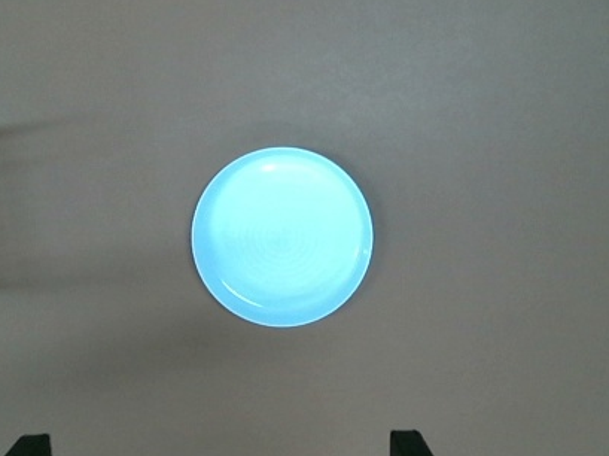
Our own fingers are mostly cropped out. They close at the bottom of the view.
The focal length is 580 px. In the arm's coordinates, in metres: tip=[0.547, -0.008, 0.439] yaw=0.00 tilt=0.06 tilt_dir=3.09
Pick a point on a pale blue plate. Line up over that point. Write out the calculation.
Pale blue plate: pixel (280, 239)
Going straight down, the gripper lands at: (268, 243)
Gap right in the image: about 0.012 m
Gap up in the image: about 0.004 m
Image right, in the arm's axes = (cos(yaw), sin(yaw)) = (cos(0.00), sin(0.00)) = (1.000, 0.000)
Image up, in the arm's axes = (-sin(yaw), cos(yaw)) = (0.000, 1.000)
Move = gap right * image right + gap up * image up = 0.012 * (1.000, 0.000) + 0.004 * (0.000, 1.000) = (0.012, 0.004) m
New position = tip + move = (0.547, -0.008) + (0.012, 0.004) = (0.559, -0.004) m
Distance to move = sqrt(0.012^2 + 0.004^2) = 0.013 m
Already lined up (within 0.02 m)? 0.013 < 0.02, so yes
